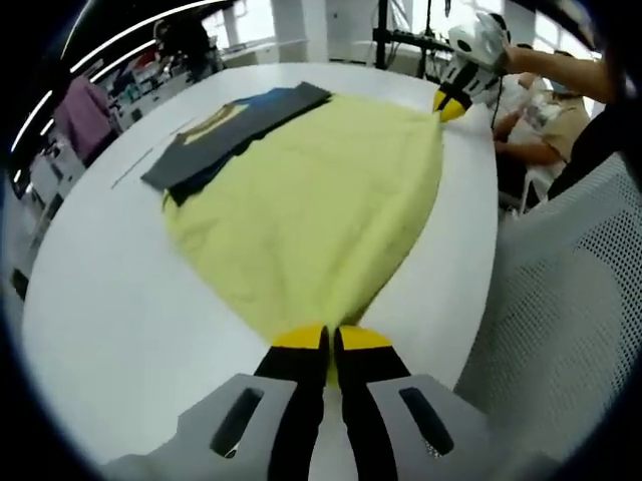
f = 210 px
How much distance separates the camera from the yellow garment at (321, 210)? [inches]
Around 7.0 inches.
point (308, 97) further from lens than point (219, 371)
Yes.
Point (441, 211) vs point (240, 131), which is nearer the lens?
That's point (441, 211).
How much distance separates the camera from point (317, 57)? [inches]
That's 120.6 inches.
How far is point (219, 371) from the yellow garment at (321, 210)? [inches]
I'd say 5.9 inches.
